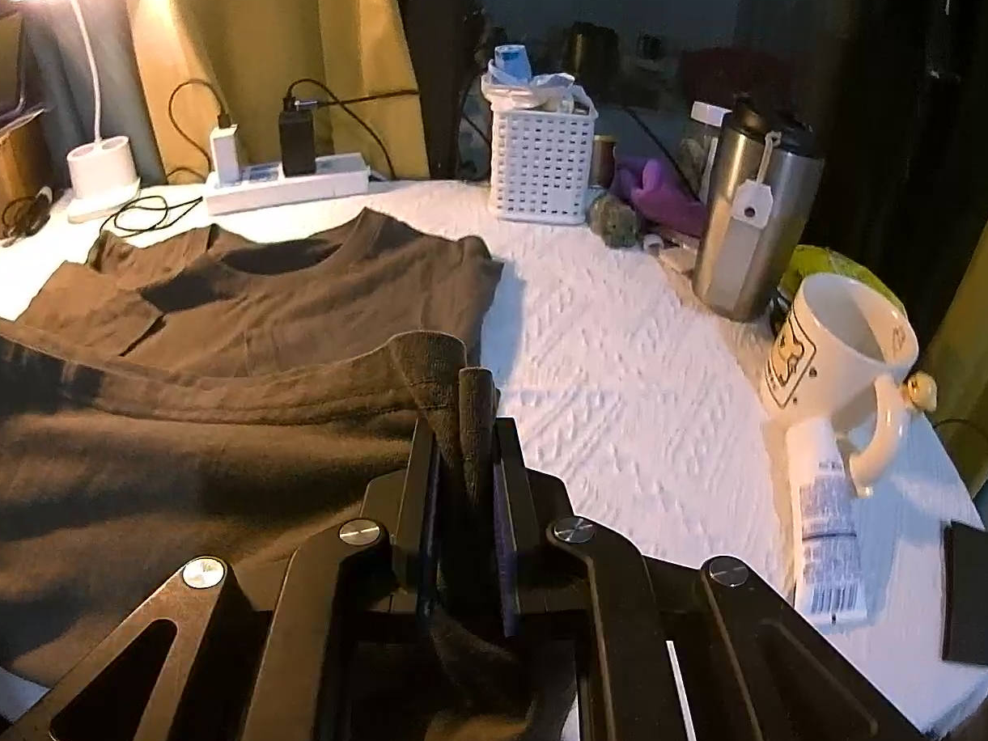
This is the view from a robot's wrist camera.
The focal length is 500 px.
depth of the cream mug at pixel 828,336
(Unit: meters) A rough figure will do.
0.23
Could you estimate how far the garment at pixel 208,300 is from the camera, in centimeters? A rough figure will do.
37
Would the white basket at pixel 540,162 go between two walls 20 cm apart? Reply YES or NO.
YES
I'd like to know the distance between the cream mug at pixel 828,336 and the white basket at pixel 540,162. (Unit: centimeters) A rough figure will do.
30
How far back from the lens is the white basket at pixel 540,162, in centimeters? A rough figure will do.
45
